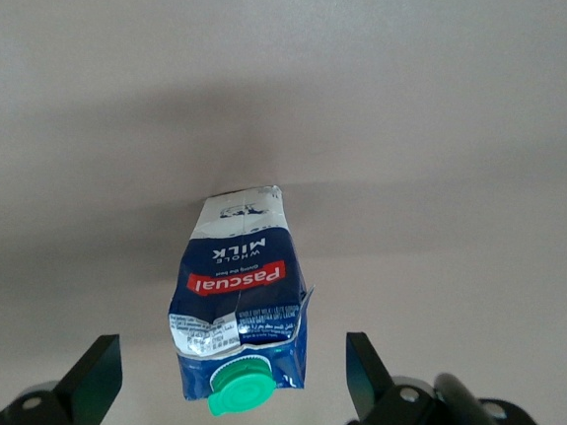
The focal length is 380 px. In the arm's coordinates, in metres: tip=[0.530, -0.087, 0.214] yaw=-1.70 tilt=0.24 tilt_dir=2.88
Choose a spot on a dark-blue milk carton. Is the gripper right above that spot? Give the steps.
Dark-blue milk carton: pixel (238, 312)
Going straight down, the gripper lands at: (238, 299)
Offset right in the image ≈ 0.001 m
Offset up in the image ≈ 0.000 m
Image right, in the arm's axes = (cos(yaw), sin(yaw)) = (cos(-1.70), sin(-1.70)) = (-0.129, -0.992)
Image up, in the arm's axes = (-sin(yaw), cos(yaw)) = (0.992, -0.129)
Move = offset right × image right + offset up × image up = 0.001 × (-0.129, -0.992) + 0.000 × (0.992, -0.129) = (0.000, -0.001) m
New position = tip + move = (0.530, -0.087) + (0.000, -0.001) = (0.530, -0.088) m
Distance to move = √(0.000² + (-0.001)²) = 0.001 m
Lined up (within 0.02 m)? 0.001 < 0.02, so yes
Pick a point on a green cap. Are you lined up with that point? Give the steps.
Green cap: pixel (244, 384)
Going straight down, the gripper lands at: (238, 299)
Offset right in the image ≈ 0.003 m
Offset up in the image ≈ -0.034 m
Image right, in the arm's axes = (cos(yaw), sin(yaw)) = (cos(-1.70), sin(-1.70)) = (-0.129, -0.992)
Image up, in the arm's axes = (-sin(yaw), cos(yaw)) = (0.992, -0.129)
Move = offset right × image right + offset up × image up = 0.003 × (-0.129, -0.992) + (-0.034) × (0.992, -0.129) = (-0.034, 0.001) m
New position = tip + move = (0.530, -0.087) + (-0.034, 0.001) = (0.496, -0.086) m
Distance to move = √((-0.034)² + 0.001²) = 0.034 m
Lined up (within 0.02 m)? 0.034 ≥ 0.02, so no
